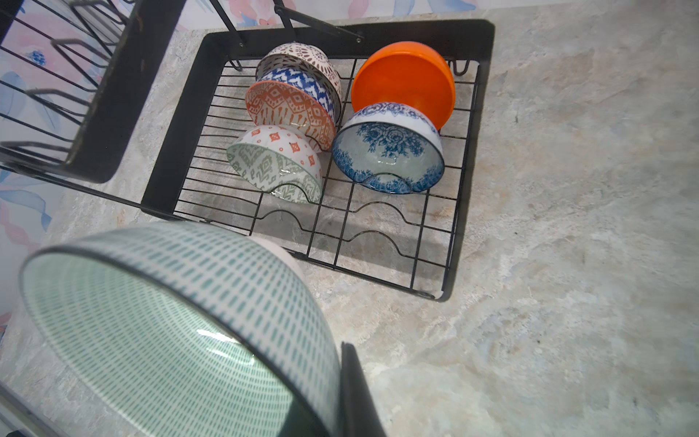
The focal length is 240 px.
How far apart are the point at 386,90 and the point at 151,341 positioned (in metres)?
0.30

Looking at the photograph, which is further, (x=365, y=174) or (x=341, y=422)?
(x=365, y=174)

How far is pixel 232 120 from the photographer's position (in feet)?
1.39

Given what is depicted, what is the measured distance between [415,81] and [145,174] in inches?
18.88

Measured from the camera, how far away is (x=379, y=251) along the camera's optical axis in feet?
1.02

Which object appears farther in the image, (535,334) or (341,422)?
(535,334)

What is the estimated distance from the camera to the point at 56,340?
0.09 metres

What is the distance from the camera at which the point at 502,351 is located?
10.08 inches

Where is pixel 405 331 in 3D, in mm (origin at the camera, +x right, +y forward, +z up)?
(83, 285, -122)

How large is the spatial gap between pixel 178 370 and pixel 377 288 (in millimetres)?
226

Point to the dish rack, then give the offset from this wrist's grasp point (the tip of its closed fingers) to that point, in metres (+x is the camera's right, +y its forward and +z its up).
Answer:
[172, 152], offset (-0.249, 0.282, 0.147)

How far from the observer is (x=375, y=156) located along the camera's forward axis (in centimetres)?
31.9

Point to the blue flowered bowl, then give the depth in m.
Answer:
[389, 155], 0.315 m

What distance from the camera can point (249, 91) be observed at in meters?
0.29

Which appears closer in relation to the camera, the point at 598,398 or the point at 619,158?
the point at 598,398

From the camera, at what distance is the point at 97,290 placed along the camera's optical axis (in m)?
0.10

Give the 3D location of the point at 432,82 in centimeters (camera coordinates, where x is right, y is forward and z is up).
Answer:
(10.6, 26.2, 13.7)

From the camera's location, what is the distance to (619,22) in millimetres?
297

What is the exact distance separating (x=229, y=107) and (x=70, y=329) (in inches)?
16.10
